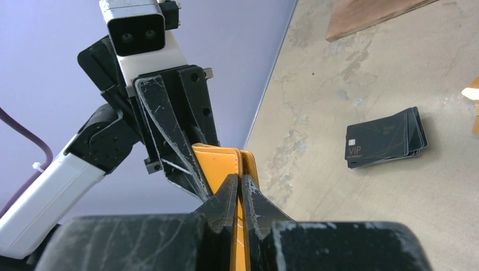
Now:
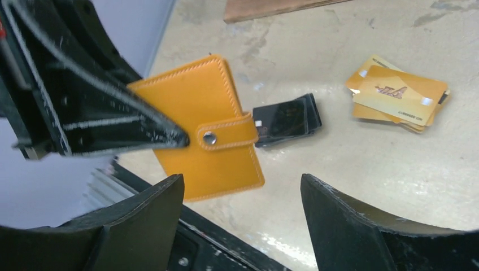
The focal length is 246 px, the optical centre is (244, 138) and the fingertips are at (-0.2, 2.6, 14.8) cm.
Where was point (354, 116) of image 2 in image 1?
[475, 133]
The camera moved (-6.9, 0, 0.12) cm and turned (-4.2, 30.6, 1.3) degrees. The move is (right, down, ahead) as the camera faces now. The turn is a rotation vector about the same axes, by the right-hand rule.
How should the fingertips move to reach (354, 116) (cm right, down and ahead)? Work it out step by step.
Match in image 1: (475, 133)
Lens distortion: small
With the camera's turn undone = (475, 133) rotated by (4.2, -30.6, -1.3) degrees = (299, 115)
Shift in x = 299 - 354 = -55 px
Pixels from centre = 299 - 244 = 55 px
Depth = (focal length * move right - pixels from centre * move ahead) / shift = (246 * (-6.9) - 55 * 0.12) / (-55) = (-1697.4 - 6.6) / (-55) = -1704 / (-55) = 31.0 cm
Right of the camera ~ 14.0 cm
Down from the camera ~ -2.9 cm
Offset = (right, down, depth) - fingertips = (14.0, -2.9, 31.0) - (-0.2, 2.6, 14.8) = (14.2, -5.5, 16.2) cm
If I closed now, would that point be between the fingertips? no
